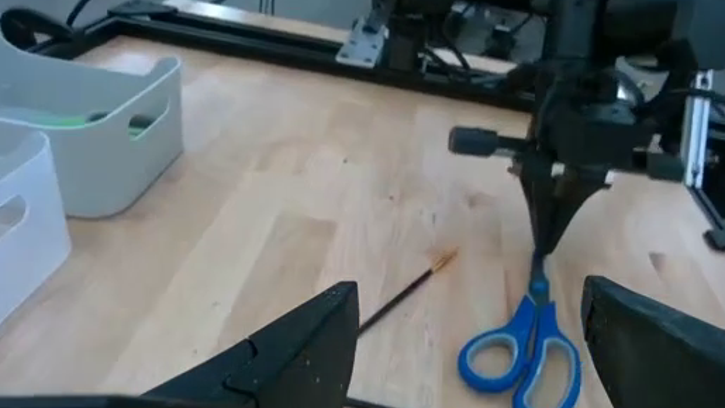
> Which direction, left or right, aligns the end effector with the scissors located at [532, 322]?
right
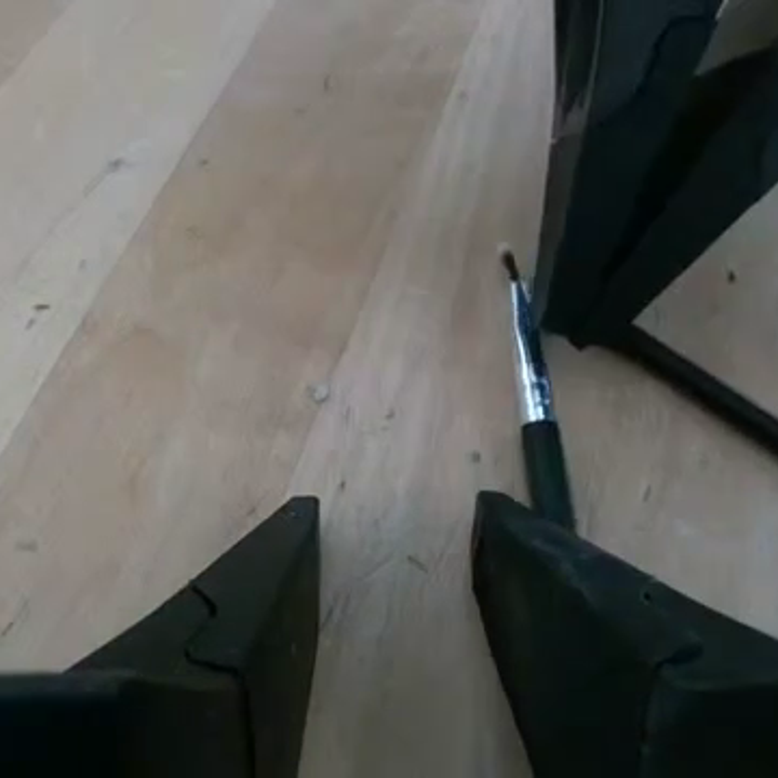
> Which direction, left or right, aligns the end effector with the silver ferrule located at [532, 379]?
right
